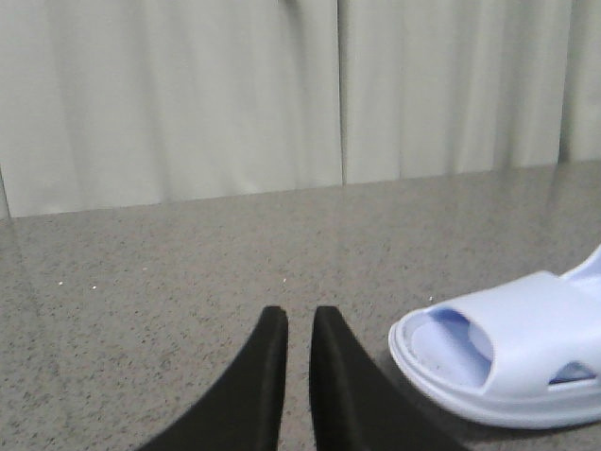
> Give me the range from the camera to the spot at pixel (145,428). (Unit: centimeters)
approximately 27.3 centimeters
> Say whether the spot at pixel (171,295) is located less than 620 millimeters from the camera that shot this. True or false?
true
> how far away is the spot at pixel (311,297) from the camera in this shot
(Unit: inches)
approximately 15.6 inches
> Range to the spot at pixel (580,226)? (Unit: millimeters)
approximately 531 millimeters
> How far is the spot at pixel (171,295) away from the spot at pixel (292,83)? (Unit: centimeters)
approximately 34.0 centimeters
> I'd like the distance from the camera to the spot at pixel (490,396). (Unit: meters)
approximately 0.245 meters
